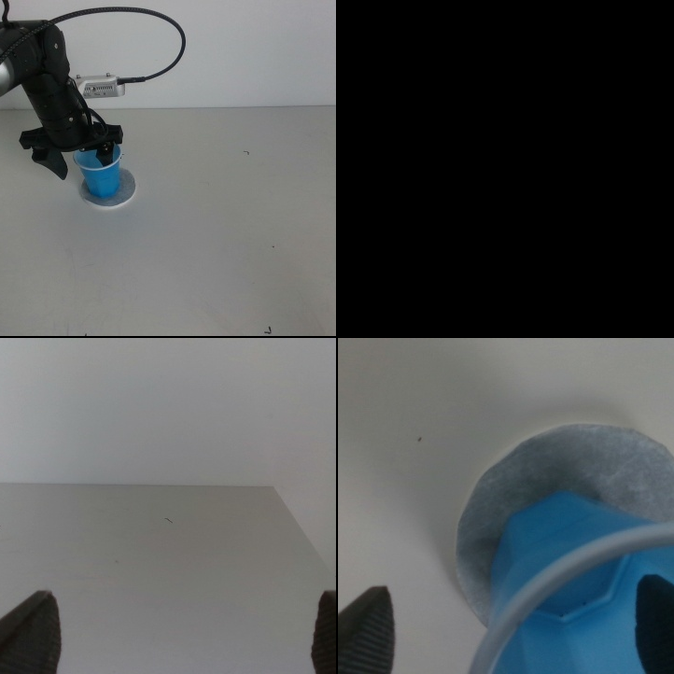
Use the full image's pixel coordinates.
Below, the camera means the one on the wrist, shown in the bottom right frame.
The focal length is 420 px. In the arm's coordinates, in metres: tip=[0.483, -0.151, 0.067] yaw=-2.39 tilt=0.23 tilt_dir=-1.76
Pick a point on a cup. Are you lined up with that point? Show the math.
Cup: at (598, 570)
Where the gripper would land: (499, 574)
Error right in the picture ≈ 0.035 m
Error up in the picture ≈ 0.000 m
Picture right, in the arm's axes = (cos(yaw), sin(yaw)) = (cos(-2.39), sin(-2.39)) = (-0.731, -0.683)
Picture up, in the arm's axes = (-sin(yaw), cos(yaw)) = (0.683, -0.731)
Move = error right * picture right + error up * picture up = 0.035 * (-0.731, -0.683) + 0.000 * (0.683, -0.731) = (-0.026, -0.024) m
New position = tip + move = (0.483, -0.151) + (-0.026, -0.024) = (0.457, -0.175) m
Length of the move = sqrt((-0.026)^2 + (-0.024)^2) = 0.035 m
Lined up (within 0.02 m)? 0.035 >= 0.02, so no
